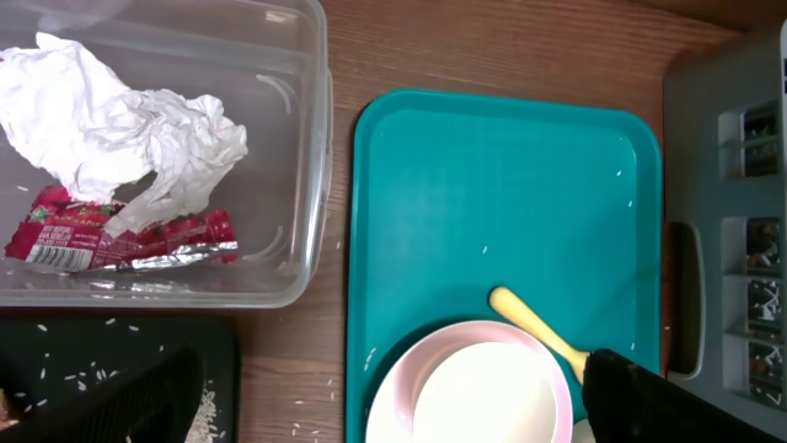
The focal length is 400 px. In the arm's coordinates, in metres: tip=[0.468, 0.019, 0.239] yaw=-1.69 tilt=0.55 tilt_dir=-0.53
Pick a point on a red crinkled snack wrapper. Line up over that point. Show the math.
Red crinkled snack wrapper: pixel (62, 240)
Where the gripper would land: (324, 274)
Offset right in the image: about -0.171 m
Offset up in the image: about 0.028 m
Image right, in the arm's axes = (cos(yaw), sin(yaw)) = (cos(-1.69), sin(-1.69)) = (-0.119, -0.993)
Image up, in the arm's axes = (-sin(yaw), cos(yaw)) = (0.993, -0.119)
Move = offset right * image right + offset up * image up = -0.171 * (-0.119, -0.993) + 0.028 * (0.993, -0.119) = (0.048, 0.166) m
Goal = tip + move = (0.468, 0.019) + (0.048, 0.166) = (0.516, 0.185) m
Distance to move = sqrt(0.048^2 + 0.166^2) = 0.173 m
Lined up before moving (within 0.02 m)? 0.173 >= 0.02, so no
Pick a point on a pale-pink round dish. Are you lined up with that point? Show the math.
Pale-pink round dish: pixel (389, 425)
Where the gripper would land: (324, 274)
Offset right in the image: about 0.054 m
Offset up in the image: about -0.124 m
Image right, in the arm's axes = (cos(yaw), sin(yaw)) = (cos(-1.69), sin(-1.69)) = (-0.119, -0.993)
Image up, in the arm's axes = (-sin(yaw), cos(yaw)) = (0.993, -0.119)
Move = offset right * image right + offset up * image up = 0.054 * (-0.119, -0.993) + (-0.124) * (0.993, -0.119) = (-0.130, -0.039) m
Goal = tip + move = (0.468, 0.019) + (-0.130, -0.039) = (0.338, -0.020) m
Distance to move = sqrt((-0.130)^2 + (-0.039)^2) = 0.136 m
Lined up (within 0.02 m)? 0.136 >= 0.02, so no
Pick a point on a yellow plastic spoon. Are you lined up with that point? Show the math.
Yellow plastic spoon: pixel (507, 303)
Where the gripper would land: (324, 274)
Offset right in the image: about 0.160 m
Offset up in the image: about -0.026 m
Image right, in the arm's axes = (cos(yaw), sin(yaw)) = (cos(-1.69), sin(-1.69)) = (-0.119, -0.993)
Image up, in the arm's axes = (-sin(yaw), cos(yaw)) = (0.993, -0.119)
Move = offset right * image right + offset up * image up = 0.160 * (-0.119, -0.993) + (-0.026) * (0.993, -0.119) = (-0.045, -0.156) m
Goal = tip + move = (0.468, 0.019) + (-0.045, -0.156) = (0.423, -0.137) m
Distance to move = sqrt((-0.045)^2 + (-0.156)^2) = 0.162 m
Lined up (within 0.02 m)? 0.162 >= 0.02, so no
